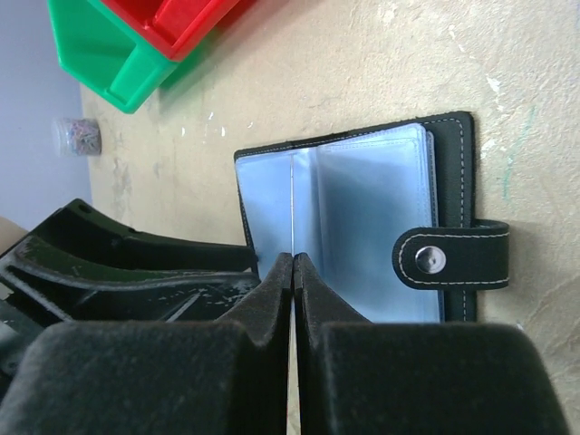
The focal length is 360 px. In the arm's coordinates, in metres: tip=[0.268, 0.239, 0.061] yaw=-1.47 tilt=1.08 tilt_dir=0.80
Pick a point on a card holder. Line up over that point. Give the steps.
Card holder: at (474, 271)
Going straight down, the gripper lands at: (356, 245)
Offset right in the image ≈ 0.063 m
Offset up in the image ≈ 0.004 m
Image right, in the arm's axes = (cos(yaw), sin(yaw)) = (cos(-1.47), sin(-1.47)) = (0.101, -0.995)
Image up, in the arm's axes = (-sin(yaw), cos(yaw)) = (0.995, 0.101)
Move = offset right × image right + offset up × image up = 0.063 × (0.101, -0.995) + 0.004 × (0.995, 0.101) = (0.010, -0.062) m
Goal = tip + move = (0.268, 0.239) + (0.010, -0.062) = (0.278, 0.177) m
Length of the move = √(0.010² + (-0.062)²) = 0.063 m
Lined up before moving (within 0.02 m)? 0.063 ≥ 0.02, so no
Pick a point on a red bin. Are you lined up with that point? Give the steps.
Red bin: at (174, 26)
Going straight down, the gripper lands at: (356, 245)
Offset right in the image ≈ -0.118 m
Offset up in the image ≈ 0.127 m
Image right, in the arm's axes = (cos(yaw), sin(yaw)) = (cos(-1.47), sin(-1.47)) = (0.101, -0.995)
Image up, in the arm's axes = (-sin(yaw), cos(yaw)) = (0.995, 0.101)
Move = offset right × image right + offset up × image up = -0.118 × (0.101, -0.995) + 0.127 × (0.995, 0.101) = (0.114, 0.130) m
Goal = tip + move = (0.268, 0.239) + (0.114, 0.130) = (0.382, 0.369) m
Length of the move = √(0.114² + 0.130²) = 0.173 m
Lined up (within 0.02 m)? 0.173 ≥ 0.02, so no
